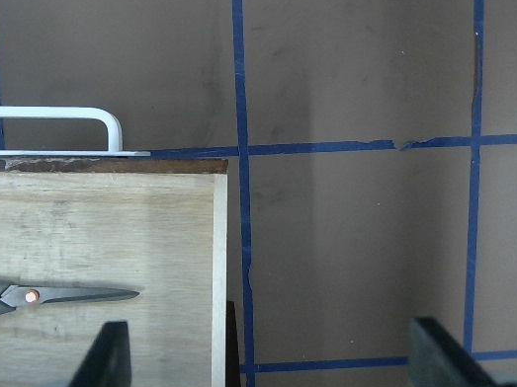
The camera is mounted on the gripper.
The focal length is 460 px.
The whole scissors at 23,302 sits on which side of the fingers, left or right?
A. left B. right
=> A
How far does the TCP still need to travel forward to reach the level of the whole scissors at 23,302?
A. 38 centimeters B. 19 centimeters C. 9 centimeters
=> B
